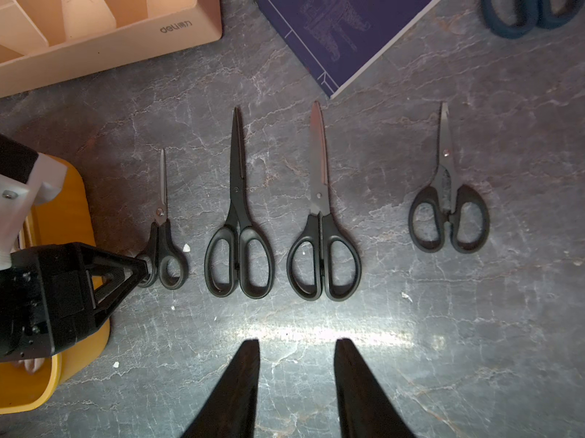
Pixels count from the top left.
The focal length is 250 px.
Between the spot at pixel (188, 336) and the spot at pixel (579, 342), the one that comes first in depth is the spot at pixel (579, 342).
From the spot at pixel (188, 336) to the spot at pixel (177, 184) it is 6.0 inches.
The depth at the spot at pixel (9, 407) is 9.1 inches.
Of the two, the spot at pixel (538, 265) and the spot at pixel (177, 184), the farther is the spot at pixel (177, 184).
The camera is separated from the spot at pixel (541, 29) by 7.5 inches.
Measured point to point, the spot at pixel (579, 342) and the spot at pixel (538, 265) are 2.4 inches apart.
The depth of the spot at pixel (557, 142) is 7.5 inches.
